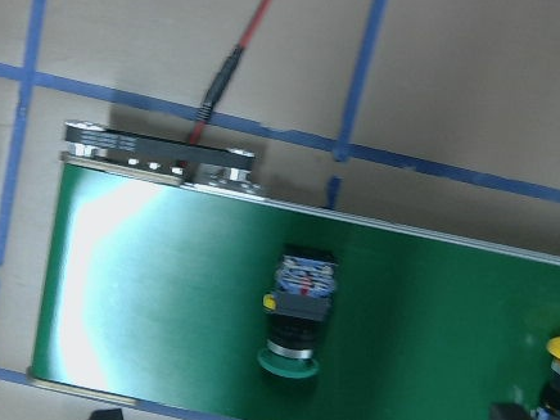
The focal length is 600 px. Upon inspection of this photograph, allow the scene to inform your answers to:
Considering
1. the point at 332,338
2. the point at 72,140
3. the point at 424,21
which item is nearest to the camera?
the point at 72,140

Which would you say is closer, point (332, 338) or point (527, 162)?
point (332, 338)

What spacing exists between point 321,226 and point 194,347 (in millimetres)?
118

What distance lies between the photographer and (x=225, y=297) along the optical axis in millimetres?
392

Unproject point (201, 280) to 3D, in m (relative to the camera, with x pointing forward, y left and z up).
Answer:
(0.389, 0.052, -0.046)

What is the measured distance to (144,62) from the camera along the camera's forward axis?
1.419 ft

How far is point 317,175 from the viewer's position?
0.450 meters

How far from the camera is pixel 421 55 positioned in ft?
1.427

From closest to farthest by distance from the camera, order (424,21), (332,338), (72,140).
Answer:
1. (72,140)
2. (332,338)
3. (424,21)

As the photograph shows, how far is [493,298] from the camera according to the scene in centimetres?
39.2

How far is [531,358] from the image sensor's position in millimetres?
401

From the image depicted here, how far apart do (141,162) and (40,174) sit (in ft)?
0.353

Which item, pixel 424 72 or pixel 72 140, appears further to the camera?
pixel 424 72

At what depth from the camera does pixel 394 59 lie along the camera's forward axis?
1.427 feet

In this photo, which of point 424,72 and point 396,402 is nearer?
point 396,402

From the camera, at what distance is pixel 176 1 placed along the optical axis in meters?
0.425

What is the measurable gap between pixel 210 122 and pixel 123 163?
83 mm

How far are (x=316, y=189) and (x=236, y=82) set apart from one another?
0.099 metres

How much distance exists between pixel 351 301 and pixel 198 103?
0.181 meters

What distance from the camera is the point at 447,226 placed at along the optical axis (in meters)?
0.458

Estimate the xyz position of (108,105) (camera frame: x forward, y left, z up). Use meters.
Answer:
(0.437, 0.127, 0.077)

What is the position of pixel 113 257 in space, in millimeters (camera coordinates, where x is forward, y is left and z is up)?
(386, 109, -31)

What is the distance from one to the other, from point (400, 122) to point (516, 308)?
0.501 ft
